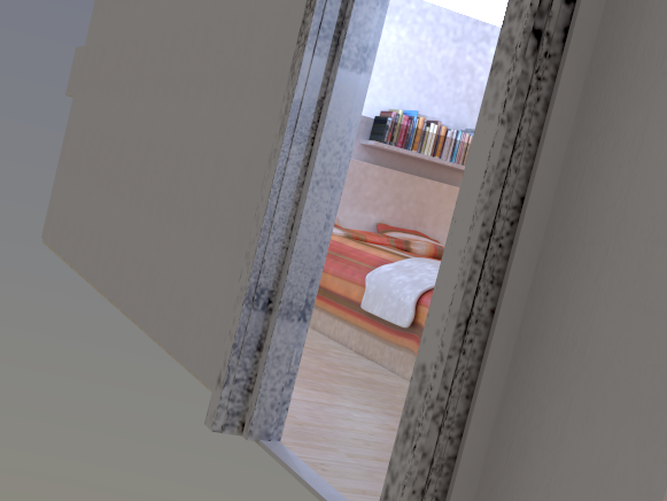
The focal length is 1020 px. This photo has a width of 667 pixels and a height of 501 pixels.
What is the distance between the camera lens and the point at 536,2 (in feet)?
5.84

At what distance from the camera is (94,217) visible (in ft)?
17.0

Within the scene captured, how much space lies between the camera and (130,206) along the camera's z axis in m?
4.59

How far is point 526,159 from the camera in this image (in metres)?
1.89

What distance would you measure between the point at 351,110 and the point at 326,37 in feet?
0.66

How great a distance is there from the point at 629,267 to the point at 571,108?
1.15ft

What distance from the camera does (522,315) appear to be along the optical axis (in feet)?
6.23

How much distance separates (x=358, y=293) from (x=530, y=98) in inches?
119

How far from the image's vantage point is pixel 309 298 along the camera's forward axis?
2.72m

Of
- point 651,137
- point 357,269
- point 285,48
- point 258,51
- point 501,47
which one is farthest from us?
point 357,269

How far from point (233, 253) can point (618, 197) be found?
1755 mm

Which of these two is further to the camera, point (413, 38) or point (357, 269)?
point (413, 38)

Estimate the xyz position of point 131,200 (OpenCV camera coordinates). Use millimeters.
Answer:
(-919, -227, 4592)

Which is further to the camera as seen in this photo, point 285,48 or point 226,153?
point 226,153

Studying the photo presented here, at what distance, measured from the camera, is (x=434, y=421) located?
188 cm

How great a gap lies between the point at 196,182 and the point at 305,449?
4.58ft

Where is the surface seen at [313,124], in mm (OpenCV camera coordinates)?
(-52, -329, 2674)

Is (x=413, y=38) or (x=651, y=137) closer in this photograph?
(x=651, y=137)

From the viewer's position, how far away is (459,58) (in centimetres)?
749

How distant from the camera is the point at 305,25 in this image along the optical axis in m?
2.66

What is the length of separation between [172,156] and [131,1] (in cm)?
163

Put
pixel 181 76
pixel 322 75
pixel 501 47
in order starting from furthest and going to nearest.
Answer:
pixel 181 76, pixel 322 75, pixel 501 47

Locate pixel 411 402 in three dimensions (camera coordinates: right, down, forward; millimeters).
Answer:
(141, 276, 1848)
